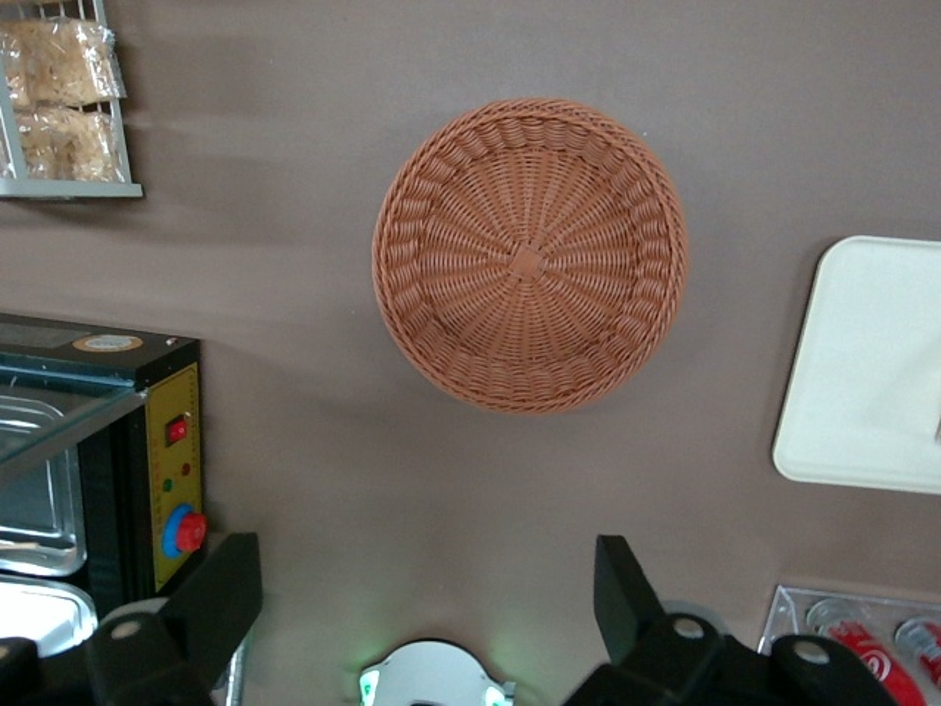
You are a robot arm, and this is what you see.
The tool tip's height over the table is 454 mm.
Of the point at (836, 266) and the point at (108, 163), the point at (836, 266) is lower.
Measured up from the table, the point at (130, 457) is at 128 mm.
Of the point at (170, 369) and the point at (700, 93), the point at (700, 93) is lower.
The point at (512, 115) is 57 mm above the table.
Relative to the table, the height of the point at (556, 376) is 30 mm.
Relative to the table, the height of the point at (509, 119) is 53 mm.
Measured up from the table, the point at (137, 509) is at 126 mm.
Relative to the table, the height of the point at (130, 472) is 129 mm.
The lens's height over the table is 596 mm.
